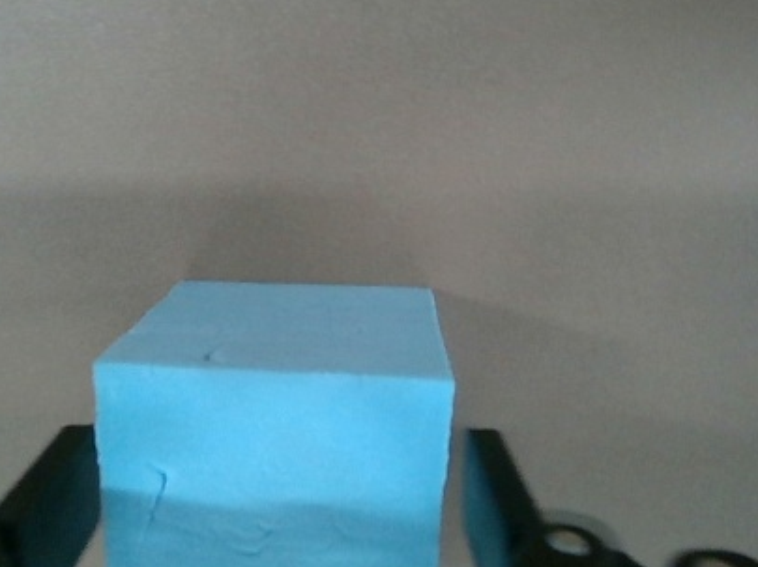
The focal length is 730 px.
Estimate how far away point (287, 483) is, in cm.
12.1
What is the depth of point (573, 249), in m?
0.169
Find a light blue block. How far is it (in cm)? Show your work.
Location: (276, 416)
Endpoints: (102, 464), (446, 464)
Span in the image = 446 - 102 = 344 px
Real span ≈ 5.8 cm
Depth = focal length * real span / span in the image = 730 * 5.8 / 344 = 12.3 cm
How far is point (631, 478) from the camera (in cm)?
17.6
